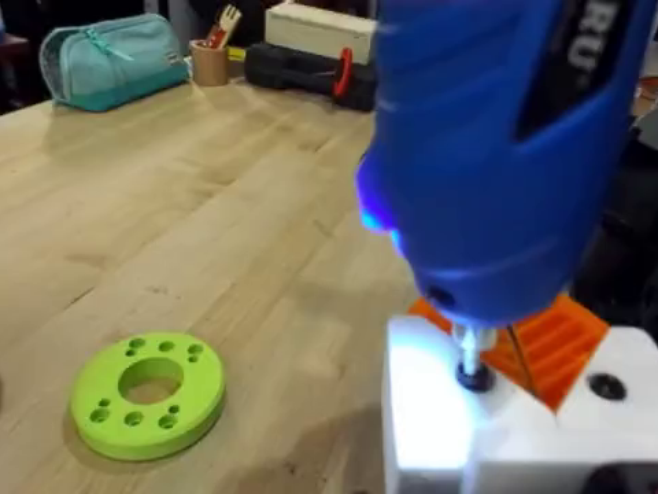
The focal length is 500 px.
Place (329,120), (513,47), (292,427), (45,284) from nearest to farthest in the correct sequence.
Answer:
(513,47) → (292,427) → (45,284) → (329,120)

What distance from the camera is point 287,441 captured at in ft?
1.035

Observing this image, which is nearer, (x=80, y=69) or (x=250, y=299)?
(x=250, y=299)

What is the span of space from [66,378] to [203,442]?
0.346ft

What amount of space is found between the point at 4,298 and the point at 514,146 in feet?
1.397

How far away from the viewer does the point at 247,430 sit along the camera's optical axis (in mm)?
320

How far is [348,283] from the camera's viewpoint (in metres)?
0.447

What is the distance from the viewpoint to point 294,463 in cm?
30.4

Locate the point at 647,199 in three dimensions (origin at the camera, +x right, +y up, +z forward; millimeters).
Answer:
(266, 40, 399)

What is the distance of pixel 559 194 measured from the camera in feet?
0.232

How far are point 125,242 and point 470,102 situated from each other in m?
0.447

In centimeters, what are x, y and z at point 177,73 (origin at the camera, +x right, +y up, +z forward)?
(-23.4, 27.0, 80.1)

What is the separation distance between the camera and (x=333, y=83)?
817 millimetres

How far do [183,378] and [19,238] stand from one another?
0.764 ft

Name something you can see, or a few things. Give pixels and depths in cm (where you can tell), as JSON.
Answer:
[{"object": "screwdriver", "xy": [507, 151], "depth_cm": 6.7}, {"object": "table", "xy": [206, 235], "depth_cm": 48.5}, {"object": "lime-green ring", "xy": [148, 393]}]

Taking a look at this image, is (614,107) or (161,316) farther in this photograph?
(161,316)

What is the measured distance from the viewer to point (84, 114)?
0.676 m

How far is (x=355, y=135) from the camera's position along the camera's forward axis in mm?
726
